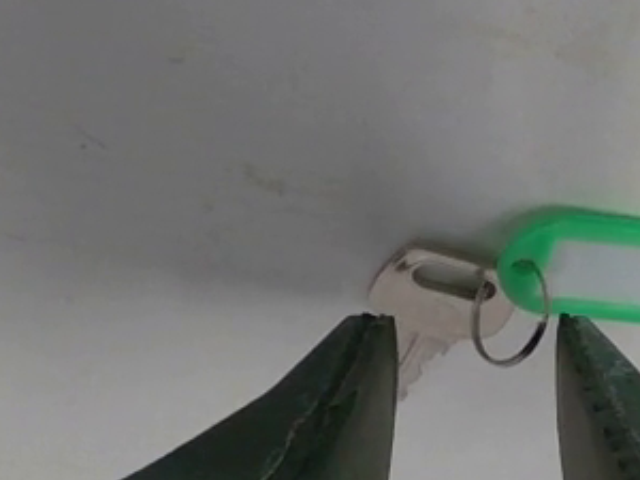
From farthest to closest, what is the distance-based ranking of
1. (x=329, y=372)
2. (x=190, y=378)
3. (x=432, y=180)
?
(x=190, y=378) > (x=432, y=180) > (x=329, y=372)

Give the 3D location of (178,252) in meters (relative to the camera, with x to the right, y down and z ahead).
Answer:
(-0.023, 0.002, 0.160)

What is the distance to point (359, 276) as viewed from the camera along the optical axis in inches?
6.30

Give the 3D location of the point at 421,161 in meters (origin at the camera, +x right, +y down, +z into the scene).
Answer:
(0.015, -0.012, 0.139)

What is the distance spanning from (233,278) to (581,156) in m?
0.063

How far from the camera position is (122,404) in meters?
0.197

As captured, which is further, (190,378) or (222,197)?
(190,378)

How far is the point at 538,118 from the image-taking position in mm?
130

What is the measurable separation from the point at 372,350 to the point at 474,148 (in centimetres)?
3.4

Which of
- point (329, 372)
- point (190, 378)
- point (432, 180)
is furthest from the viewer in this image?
point (190, 378)

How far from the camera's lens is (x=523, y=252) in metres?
0.149

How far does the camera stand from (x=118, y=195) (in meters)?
0.151

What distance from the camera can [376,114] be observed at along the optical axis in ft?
0.437

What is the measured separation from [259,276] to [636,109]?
7.0 centimetres

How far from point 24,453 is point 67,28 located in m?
0.118

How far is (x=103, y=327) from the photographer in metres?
0.178

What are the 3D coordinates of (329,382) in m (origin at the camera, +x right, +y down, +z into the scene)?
(0.001, 0.017, 0.110)

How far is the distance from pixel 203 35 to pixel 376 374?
0.050 m

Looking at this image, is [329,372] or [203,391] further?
[203,391]

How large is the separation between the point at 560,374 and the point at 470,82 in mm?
44

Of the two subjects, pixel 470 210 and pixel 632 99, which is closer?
pixel 632 99

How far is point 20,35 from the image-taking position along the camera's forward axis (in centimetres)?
13.0

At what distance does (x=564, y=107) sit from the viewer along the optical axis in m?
0.128
